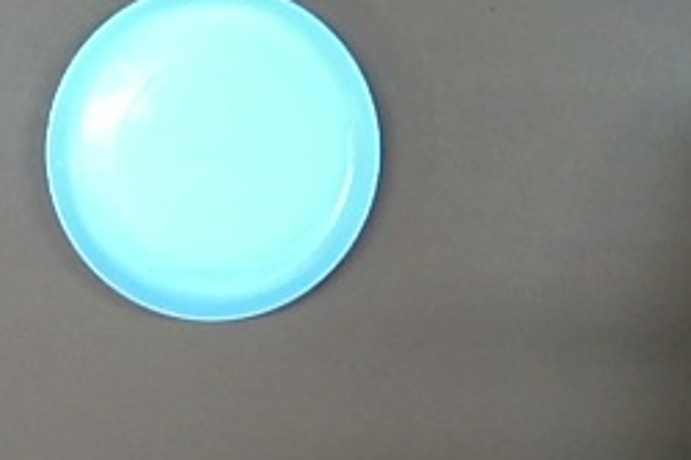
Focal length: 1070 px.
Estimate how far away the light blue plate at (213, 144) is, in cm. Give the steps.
True size ≈ 18.5 cm
Edges: (48, 152), (378, 152)
Size in the image = 378 − 48 = 330 px
Depth = focal length × true size / size in the image = 1070 × 18.5 / 330 = 60.0 cm
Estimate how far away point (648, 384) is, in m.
0.62
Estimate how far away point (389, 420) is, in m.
0.63
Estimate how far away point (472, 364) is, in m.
0.62
